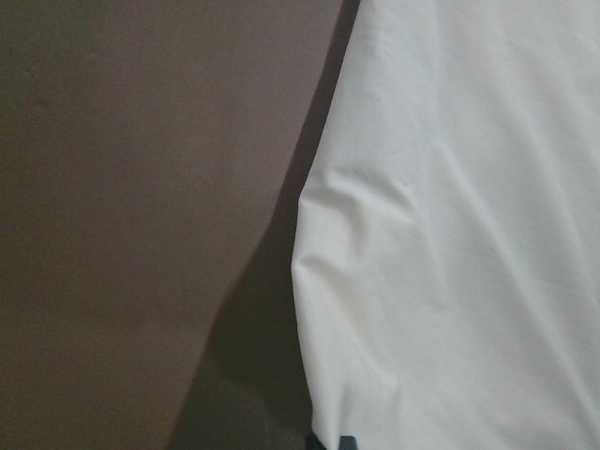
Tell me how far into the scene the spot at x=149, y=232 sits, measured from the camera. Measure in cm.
About 20.8 cm.
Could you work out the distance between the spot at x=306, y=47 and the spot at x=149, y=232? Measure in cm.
12.5 cm
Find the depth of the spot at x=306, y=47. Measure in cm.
23.0 cm from the camera.
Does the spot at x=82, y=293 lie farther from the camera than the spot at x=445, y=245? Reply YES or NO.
NO.
